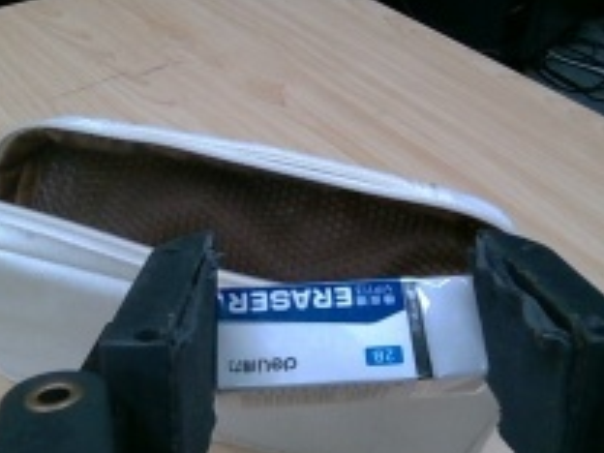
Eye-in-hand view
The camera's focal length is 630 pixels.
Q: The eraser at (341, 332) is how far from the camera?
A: 9.8 cm.
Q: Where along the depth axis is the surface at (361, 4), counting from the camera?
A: 57.3 cm.
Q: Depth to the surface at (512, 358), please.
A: 8.7 cm.
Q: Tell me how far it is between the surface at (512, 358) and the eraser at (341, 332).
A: 2.5 cm.
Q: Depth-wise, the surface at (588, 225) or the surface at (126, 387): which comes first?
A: The surface at (126, 387).
